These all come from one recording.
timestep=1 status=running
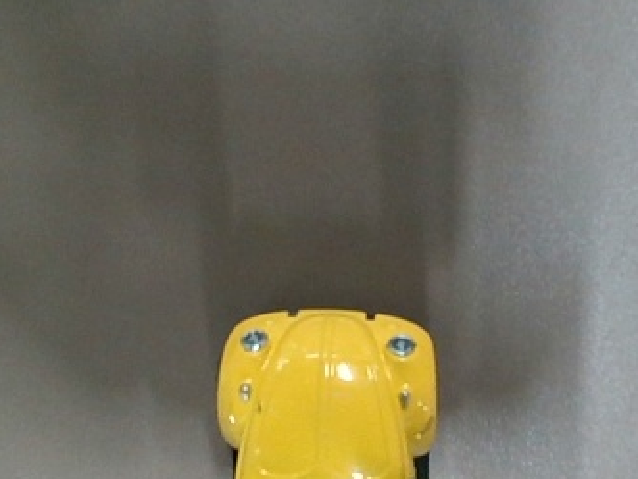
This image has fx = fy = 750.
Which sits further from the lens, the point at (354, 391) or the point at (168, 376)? The farther one is the point at (168, 376).
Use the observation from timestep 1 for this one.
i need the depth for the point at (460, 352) 16.9 cm, roughly.
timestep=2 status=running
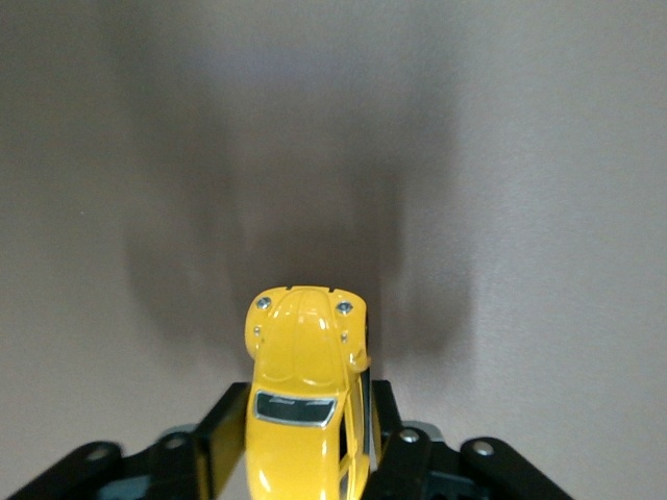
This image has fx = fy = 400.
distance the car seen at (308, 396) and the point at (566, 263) Around 10.8 cm.
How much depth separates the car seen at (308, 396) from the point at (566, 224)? Around 2.3 cm deeper.
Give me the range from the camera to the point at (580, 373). Around 15.9 cm.
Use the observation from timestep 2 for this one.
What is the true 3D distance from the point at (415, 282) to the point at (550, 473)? It comes to 9.9 cm.
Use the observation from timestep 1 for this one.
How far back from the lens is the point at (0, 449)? Close to 18.8 cm.
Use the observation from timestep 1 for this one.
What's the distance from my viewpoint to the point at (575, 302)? Maybe 16.3 cm.
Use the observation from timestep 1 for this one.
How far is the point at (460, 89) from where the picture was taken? Estimated at 15.9 cm.
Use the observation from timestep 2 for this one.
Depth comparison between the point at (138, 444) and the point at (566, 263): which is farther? I'd go with the point at (138, 444).
